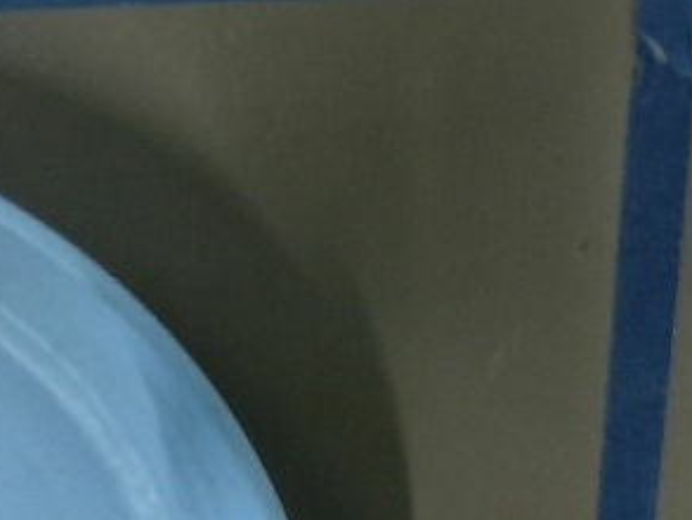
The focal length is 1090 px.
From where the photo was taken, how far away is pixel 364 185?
17.4 centimetres

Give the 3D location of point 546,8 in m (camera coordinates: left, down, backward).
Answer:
(-0.030, -0.038, -0.168)

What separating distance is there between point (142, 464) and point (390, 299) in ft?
0.164

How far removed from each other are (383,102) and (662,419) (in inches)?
2.80

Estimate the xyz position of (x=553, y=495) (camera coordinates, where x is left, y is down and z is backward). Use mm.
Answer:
(-35, 40, -192)

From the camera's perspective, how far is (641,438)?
19.0cm

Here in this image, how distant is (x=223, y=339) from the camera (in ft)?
0.591

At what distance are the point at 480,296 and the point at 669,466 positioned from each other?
0.045 meters

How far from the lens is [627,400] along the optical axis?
188 mm

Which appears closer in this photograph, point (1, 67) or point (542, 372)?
point (1, 67)

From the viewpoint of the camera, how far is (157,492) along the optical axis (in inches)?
7.22

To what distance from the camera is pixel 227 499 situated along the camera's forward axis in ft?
0.576

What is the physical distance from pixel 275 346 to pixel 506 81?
0.183 ft

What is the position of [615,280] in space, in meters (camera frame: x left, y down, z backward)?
(-0.043, 0.003, -0.182)

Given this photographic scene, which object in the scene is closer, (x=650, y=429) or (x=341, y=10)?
(x=341, y=10)

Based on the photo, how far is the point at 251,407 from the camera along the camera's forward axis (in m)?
0.184

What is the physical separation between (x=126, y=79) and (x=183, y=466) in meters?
0.064

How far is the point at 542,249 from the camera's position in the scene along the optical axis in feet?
0.588

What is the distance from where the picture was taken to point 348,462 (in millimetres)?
188
